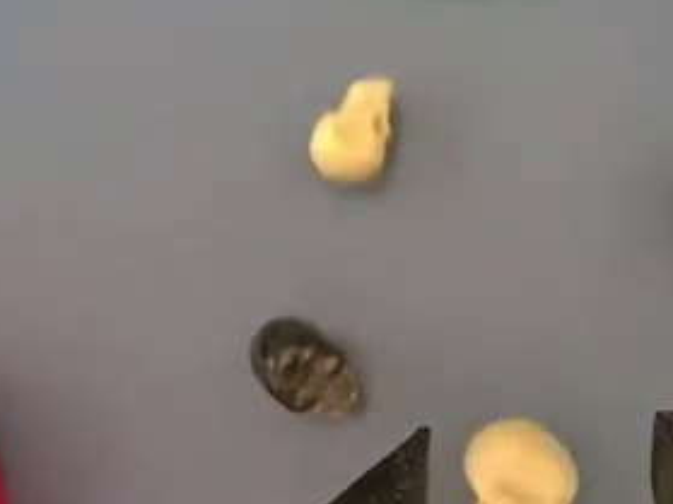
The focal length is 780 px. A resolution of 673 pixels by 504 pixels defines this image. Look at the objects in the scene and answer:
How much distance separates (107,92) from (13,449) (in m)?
0.09

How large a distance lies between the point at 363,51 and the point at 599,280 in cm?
7.6

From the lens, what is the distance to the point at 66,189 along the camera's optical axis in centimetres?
19.9

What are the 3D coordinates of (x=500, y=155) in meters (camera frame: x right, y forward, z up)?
(0.037, 0.172, 0.021)

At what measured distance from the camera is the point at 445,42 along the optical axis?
181 mm

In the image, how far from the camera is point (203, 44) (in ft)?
0.65

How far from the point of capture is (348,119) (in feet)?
0.56

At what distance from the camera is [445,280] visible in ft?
0.55

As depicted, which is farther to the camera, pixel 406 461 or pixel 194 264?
pixel 194 264

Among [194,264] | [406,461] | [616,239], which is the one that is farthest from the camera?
[194,264]

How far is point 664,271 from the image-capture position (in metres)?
0.16

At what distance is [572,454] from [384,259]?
0.191 ft

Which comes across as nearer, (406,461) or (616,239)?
(406,461)

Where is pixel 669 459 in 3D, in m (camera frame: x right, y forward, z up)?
(0.040, 0.088, -0.025)

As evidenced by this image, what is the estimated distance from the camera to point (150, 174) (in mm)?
194

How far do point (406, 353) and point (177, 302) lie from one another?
5.4 cm

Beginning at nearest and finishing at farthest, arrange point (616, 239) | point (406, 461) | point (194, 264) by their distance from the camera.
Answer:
point (406, 461) → point (616, 239) → point (194, 264)

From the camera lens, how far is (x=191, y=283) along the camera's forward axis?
184mm

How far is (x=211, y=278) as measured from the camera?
0.601 feet

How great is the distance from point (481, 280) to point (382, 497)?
0.314ft

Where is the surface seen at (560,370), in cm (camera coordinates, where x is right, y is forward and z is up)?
(4.7, 15.7, -2.4)

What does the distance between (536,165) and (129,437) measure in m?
0.11

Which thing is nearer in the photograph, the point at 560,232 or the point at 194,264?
the point at 560,232
